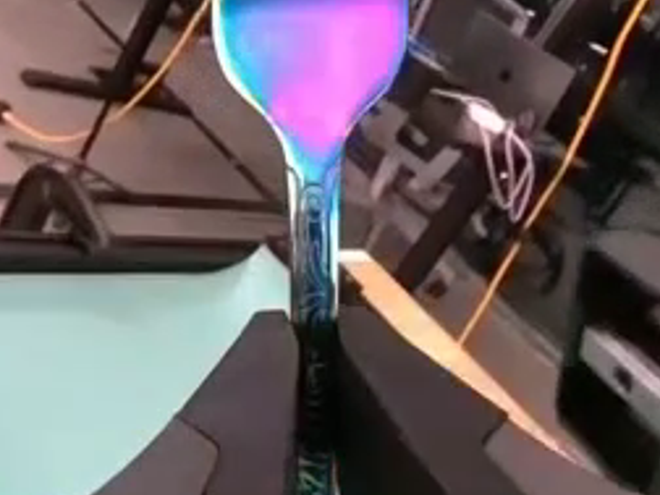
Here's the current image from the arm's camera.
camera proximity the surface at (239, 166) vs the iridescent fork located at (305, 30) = the iridescent fork located at (305, 30)
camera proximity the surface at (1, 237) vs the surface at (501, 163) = the surface at (1, 237)
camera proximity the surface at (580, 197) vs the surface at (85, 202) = the surface at (85, 202)
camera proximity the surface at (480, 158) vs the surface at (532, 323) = the surface at (480, 158)
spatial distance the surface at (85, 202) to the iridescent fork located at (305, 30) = 0.42 meters
